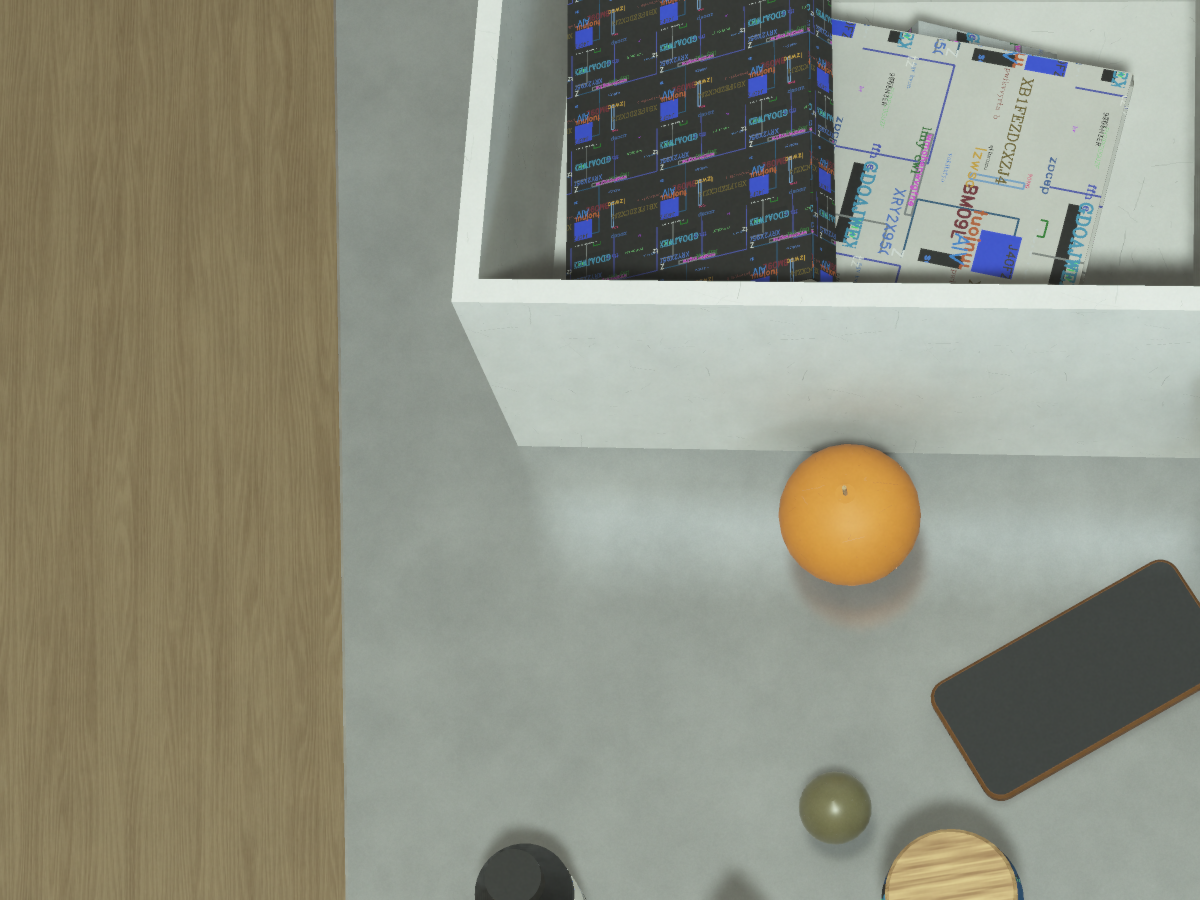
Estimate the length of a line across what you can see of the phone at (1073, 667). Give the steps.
Real size: about 7.5 cm
Edges: (1047, 621), (1114, 738)
Size in the image = sqrt((1114 - 1047)^2 + (738 - 621)^2) = 135 px
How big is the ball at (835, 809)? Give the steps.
Real size: about 3.9 cm
Edges: (835, 772), (835, 844)
Size in the image = 844 - 772 = 72 px
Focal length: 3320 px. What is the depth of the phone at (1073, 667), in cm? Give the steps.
Depth = focal length * real size / size in the image = 3320 * 7.5 / 135 = 184.4 cm
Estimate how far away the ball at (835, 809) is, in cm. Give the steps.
Depth = focal length * real size / size in the image = 3320 * 3.9 / 72 = 179.8 cm
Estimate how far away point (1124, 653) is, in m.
1.835
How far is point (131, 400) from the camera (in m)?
2.829
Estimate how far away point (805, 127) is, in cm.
177.7
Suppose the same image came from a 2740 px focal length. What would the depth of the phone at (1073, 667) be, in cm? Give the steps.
Depth = focal length * real size / size in the image = 2740 * 7.5 / 135 = 152.2 cm
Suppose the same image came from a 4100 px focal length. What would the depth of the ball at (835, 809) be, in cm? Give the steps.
Depth = focal length * real size / size in the image = 4100 * 3.9 / 72 = 222.1 cm
